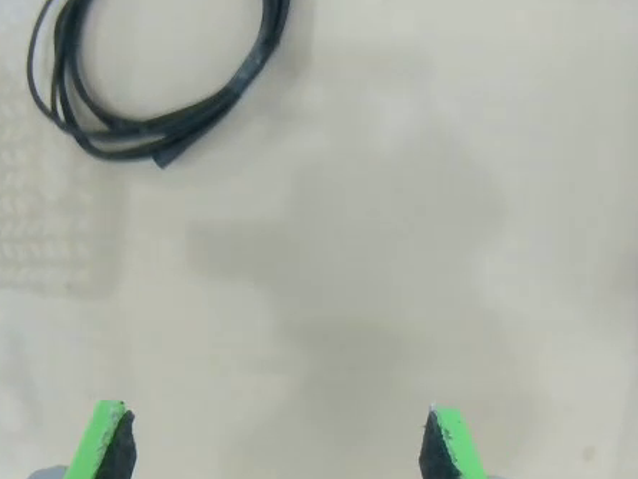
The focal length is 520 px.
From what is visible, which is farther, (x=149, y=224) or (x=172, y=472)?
(x=172, y=472)

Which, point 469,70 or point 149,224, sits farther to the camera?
point 149,224

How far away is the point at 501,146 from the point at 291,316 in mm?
160

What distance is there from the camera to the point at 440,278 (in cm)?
30.2

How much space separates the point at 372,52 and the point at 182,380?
0.783 ft

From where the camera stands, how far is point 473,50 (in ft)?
0.92

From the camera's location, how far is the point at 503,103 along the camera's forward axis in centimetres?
28.2

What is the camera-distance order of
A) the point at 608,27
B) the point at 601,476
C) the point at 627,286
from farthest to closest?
the point at 601,476, the point at 627,286, the point at 608,27

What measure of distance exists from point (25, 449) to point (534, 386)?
39.5 cm

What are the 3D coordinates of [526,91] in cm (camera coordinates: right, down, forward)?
(12.0, -8.7, 27.9)

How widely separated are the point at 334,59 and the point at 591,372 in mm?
252

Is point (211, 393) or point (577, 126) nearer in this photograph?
point (577, 126)

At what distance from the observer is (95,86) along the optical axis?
307mm

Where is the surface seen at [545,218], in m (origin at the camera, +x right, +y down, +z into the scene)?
(0.133, -0.014, 0.289)

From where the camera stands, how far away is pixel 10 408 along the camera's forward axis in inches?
13.99

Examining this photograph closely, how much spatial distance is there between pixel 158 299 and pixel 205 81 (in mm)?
140

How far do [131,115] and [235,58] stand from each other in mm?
75

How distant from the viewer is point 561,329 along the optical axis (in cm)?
29.8

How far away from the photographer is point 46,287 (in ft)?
1.09

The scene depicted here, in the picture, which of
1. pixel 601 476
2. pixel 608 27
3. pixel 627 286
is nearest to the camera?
pixel 608 27

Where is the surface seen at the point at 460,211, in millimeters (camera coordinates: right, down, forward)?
(82, -17, 295)

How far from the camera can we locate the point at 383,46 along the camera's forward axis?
285mm

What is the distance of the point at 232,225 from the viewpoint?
0.31m
